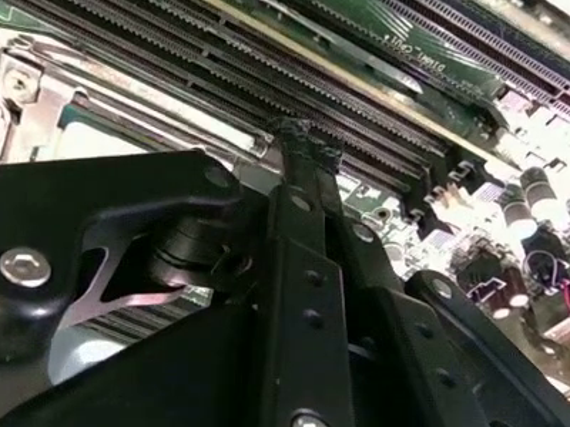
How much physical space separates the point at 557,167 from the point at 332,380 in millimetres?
121

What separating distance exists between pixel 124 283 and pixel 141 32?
70 millimetres

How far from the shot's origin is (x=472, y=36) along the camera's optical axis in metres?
0.130

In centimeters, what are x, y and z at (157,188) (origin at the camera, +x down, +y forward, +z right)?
(-0.4, 9.9, -2.3)

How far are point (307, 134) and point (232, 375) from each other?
0.293 ft

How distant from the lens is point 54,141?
16.1cm

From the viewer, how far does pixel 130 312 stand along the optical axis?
220 mm

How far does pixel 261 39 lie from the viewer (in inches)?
5.53

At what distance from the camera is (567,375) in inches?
7.49

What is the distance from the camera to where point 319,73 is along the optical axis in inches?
5.74

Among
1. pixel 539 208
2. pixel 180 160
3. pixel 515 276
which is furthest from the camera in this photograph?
pixel 515 276

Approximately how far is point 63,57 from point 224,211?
0.246ft

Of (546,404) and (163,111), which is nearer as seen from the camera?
(546,404)

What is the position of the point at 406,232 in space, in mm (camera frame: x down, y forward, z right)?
(6, 184, 39)

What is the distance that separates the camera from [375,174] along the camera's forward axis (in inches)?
6.49

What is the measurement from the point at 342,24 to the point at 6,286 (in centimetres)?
10.4

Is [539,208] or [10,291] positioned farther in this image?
[539,208]

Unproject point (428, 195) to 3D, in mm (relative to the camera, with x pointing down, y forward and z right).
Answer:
(-5, 158, 39)

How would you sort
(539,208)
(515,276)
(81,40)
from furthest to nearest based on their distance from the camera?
(515,276) → (539,208) → (81,40)

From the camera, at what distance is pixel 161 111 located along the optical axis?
0.515 feet

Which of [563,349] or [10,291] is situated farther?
[563,349]

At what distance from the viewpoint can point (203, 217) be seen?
0.106m

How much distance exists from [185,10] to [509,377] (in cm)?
10.6
